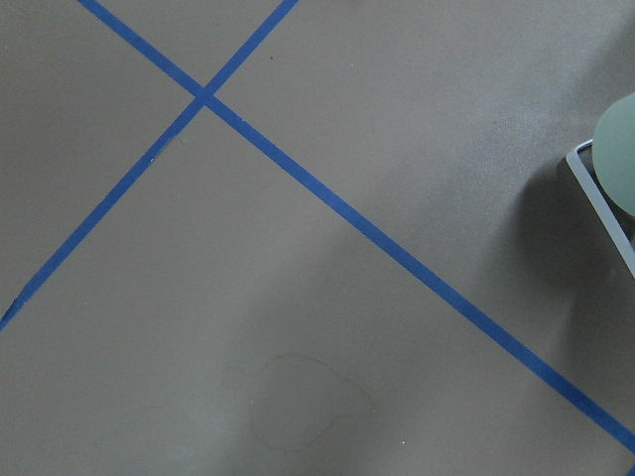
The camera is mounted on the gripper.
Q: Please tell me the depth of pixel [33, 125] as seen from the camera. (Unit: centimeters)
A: 37 cm
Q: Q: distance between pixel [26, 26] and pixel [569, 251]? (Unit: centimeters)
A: 46 cm
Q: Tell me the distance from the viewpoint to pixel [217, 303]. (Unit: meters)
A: 0.33 m
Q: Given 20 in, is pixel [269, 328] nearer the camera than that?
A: yes
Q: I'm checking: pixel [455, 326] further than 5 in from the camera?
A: yes
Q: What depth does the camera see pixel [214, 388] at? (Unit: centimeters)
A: 32 cm
